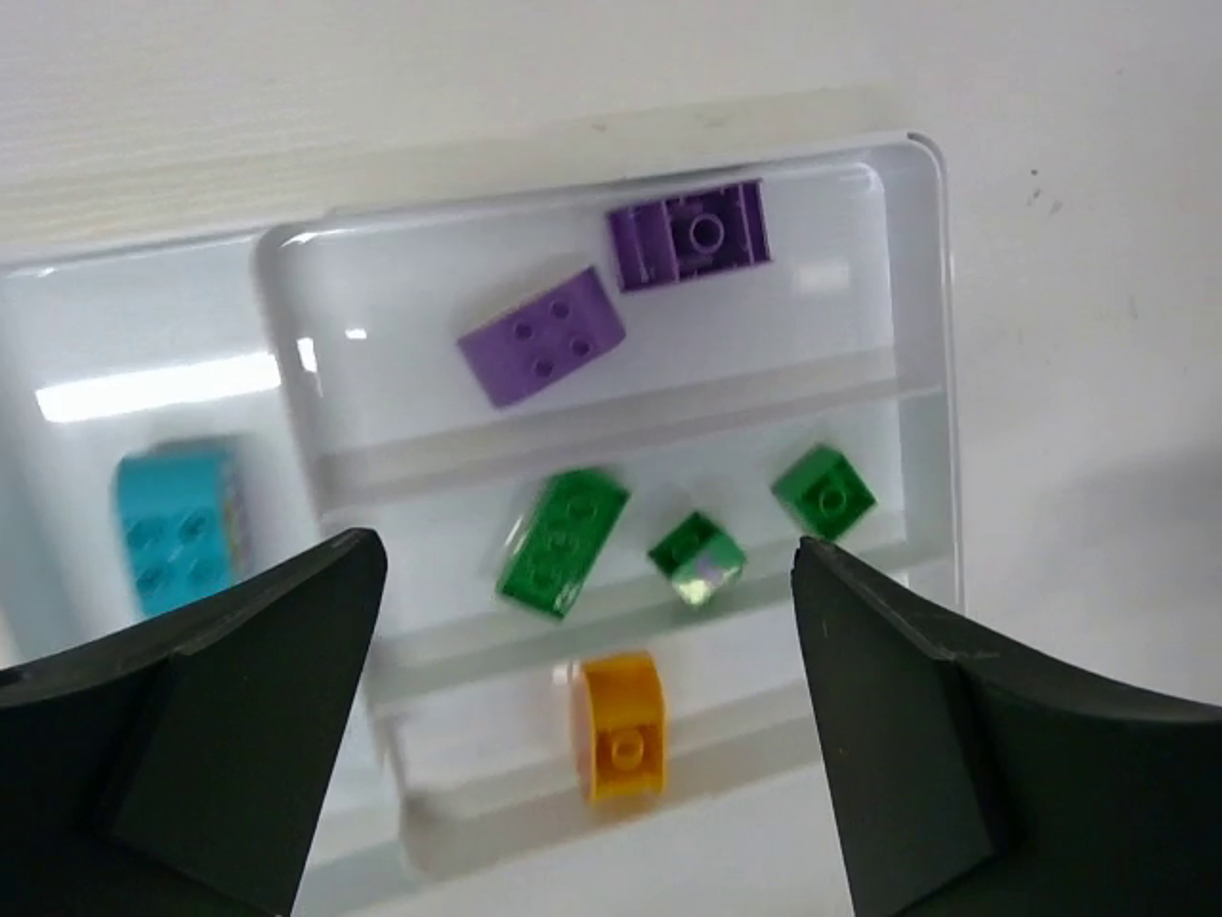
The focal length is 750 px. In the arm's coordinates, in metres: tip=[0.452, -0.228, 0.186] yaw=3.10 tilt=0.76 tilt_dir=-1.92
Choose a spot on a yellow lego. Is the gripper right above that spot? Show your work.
Yellow lego: at (617, 688)
Where the gripper would land: (485, 440)
Error right in the picture ≈ 0.049 m
Error up in the picture ≈ -0.101 m
Picture right, in the arm's axes = (cos(yaw), sin(yaw)) = (cos(3.10), sin(3.10)) = (-0.999, 0.042)
Picture up, in the arm's axes = (-sin(yaw), cos(yaw)) = (-0.042, -0.999)
Move = error right × picture right + error up × picture up = 0.049 × (-0.999, 0.042) + (-0.101) × (-0.042, -0.999) = (-0.045, 0.103) m
New position = tip + move = (0.452, -0.228) + (-0.045, 0.103) = (0.407, -0.125) m
Distance to move = √((-0.045)² + 0.103²) = 0.112 m
Lined up (within 0.02 m)? 0.112 ≥ 0.02, so no
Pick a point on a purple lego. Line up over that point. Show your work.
Purple lego: at (541, 342)
Where the gripper would land: (485, 440)
Error right in the picture ≈ 0.019 m
Error up in the picture ≈ 0.040 m
Picture right, in the arm's axes = (cos(yaw), sin(yaw)) = (cos(3.10), sin(3.10)) = (-0.999, 0.042)
Picture up, in the arm's axes = (-sin(yaw), cos(yaw)) = (-0.042, -0.999)
Move = error right × picture right + error up × picture up = 0.019 × (-0.999, 0.042) + 0.040 × (-0.042, -0.999) = (-0.021, -0.039) m
New position = tip + move = (0.452, -0.228) + (-0.021, -0.039) = (0.431, -0.267) m
Distance to move = √((-0.021)² + (-0.039)²) = 0.044 m
Already lined up (within 0.02 m)? 0.044 ≥ 0.02, so no
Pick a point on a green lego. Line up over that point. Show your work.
Green lego: at (558, 543)
Where the gripper would land: (485, 440)
Error right in the picture ≈ 0.029 m
Error up in the picture ≈ -0.043 m
Picture right, in the arm's axes = (cos(yaw), sin(yaw)) = (cos(3.10), sin(3.10)) = (-0.999, 0.042)
Picture up, in the arm's axes = (-sin(yaw), cos(yaw)) = (-0.042, -0.999)
Move = error right × picture right + error up × picture up = 0.029 × (-0.999, 0.042) + (-0.043) × (-0.042, -0.999) = (-0.027, 0.044) m
New position = tip + move = (0.452, -0.228) + (-0.027, 0.044) = (0.425, -0.184) m
Distance to move = √((-0.027)² + 0.044²) = 0.052 m
Already lined up (within 0.02 m)? 0.052 ≥ 0.02, so no
